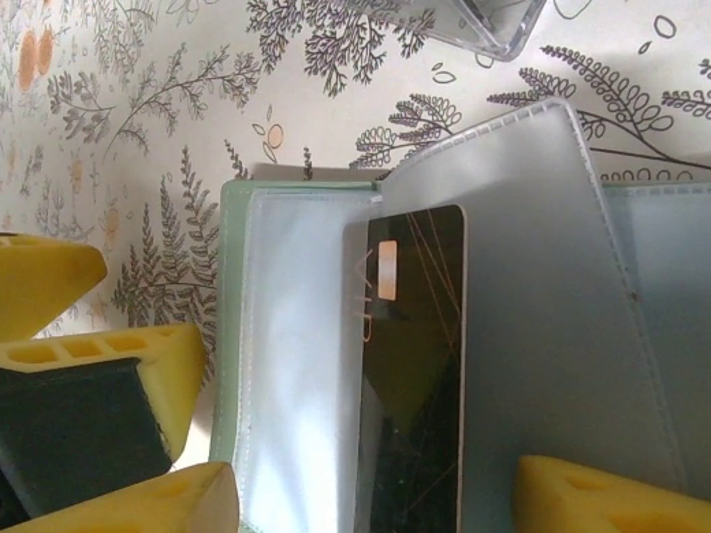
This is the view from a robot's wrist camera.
1. Let me check the distance from the thin black rectangular card at [408, 405] to the spot at pixel [572, 371].
2.9 cm.
2. Which is further into the scene, the thin black rectangular card at [408, 405] or the opened grey-green card holder at [287, 364]?
The opened grey-green card holder.
3. depth from camera for the spot at pixel [646, 138]
8.8 cm.
4. Which one is farther, camera-wise: the spot at pixel [148, 453] or the spot at pixel [572, 371]?
The spot at pixel [148, 453].
5. How far off is the spot at pixel [272, 159] from whoever took this picture?
16.3 cm.
6. please estimate depth for the spot at pixel [409, 99]
12.6 cm.
